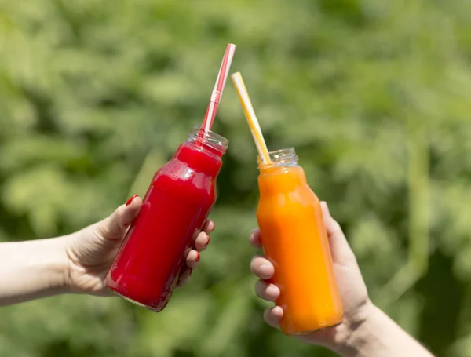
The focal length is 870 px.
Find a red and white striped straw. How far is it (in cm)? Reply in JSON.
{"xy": [218, 87], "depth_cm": 78.6}
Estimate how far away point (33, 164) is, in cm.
116.2
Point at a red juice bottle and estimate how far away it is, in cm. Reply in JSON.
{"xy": [169, 222], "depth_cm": 76.8}
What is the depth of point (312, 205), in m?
0.793
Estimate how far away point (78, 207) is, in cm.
112.7
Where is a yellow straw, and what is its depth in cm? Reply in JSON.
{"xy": [251, 118], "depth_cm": 79.5}
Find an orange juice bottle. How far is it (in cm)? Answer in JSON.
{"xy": [296, 246], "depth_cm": 78.8}
